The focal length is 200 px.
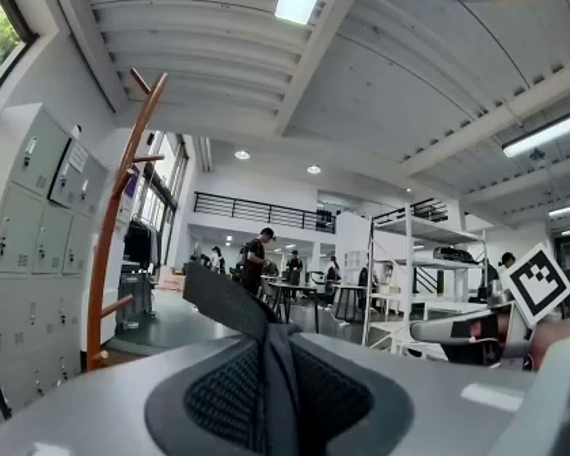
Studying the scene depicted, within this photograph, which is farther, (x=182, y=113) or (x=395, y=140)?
(x=395, y=140)

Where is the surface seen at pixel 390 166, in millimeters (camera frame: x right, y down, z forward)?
(1525, -899, 2746)

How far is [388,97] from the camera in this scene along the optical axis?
1709 mm

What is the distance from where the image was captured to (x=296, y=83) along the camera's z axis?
5.092 feet

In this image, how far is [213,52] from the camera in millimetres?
1376

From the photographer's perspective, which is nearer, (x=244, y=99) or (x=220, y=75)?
(x=220, y=75)

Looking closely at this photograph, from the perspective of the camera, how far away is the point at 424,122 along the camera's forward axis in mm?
1929

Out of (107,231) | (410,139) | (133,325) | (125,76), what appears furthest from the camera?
(410,139)

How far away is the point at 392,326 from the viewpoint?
2.092m

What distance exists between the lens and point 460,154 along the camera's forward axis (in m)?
2.296

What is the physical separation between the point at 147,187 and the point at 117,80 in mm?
2603

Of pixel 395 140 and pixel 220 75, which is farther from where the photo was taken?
pixel 395 140

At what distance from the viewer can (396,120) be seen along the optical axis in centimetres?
199.2

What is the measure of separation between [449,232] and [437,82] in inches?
69.67

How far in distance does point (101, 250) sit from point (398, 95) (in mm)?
2414

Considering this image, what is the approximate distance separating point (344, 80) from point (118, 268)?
2.866 meters

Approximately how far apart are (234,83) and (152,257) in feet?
9.716

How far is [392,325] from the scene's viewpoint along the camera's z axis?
7.112ft

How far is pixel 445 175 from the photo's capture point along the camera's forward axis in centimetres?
287.9

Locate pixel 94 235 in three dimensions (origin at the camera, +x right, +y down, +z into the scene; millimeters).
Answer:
(-1587, 53, 1320)

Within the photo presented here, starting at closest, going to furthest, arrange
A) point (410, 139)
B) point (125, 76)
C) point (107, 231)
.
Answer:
point (107, 231) → point (125, 76) → point (410, 139)

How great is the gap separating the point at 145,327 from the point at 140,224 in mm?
1655

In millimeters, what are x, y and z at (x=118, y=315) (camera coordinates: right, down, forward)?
(-1811, 955, 1738)
